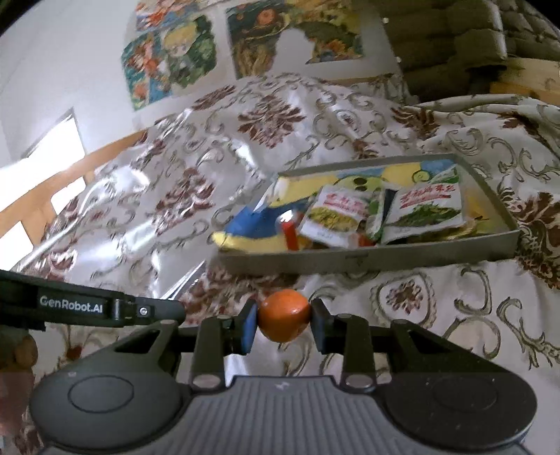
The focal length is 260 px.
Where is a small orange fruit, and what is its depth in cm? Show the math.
Pixel: (282, 320)
Edges: (262, 333), (306, 297)
Size in pixels = √((306 − 262)² + (333 − 297)²) = 57 px
Actual size ≈ 3.0 cm
Distance from the camera = focal length × actual size / size in pixels = 260 × 3.0 / 57 = 13.7 cm
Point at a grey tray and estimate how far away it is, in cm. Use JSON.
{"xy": [368, 259], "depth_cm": 25.6}
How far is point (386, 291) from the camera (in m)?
0.231
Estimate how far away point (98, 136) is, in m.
1.117
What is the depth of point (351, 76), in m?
0.872
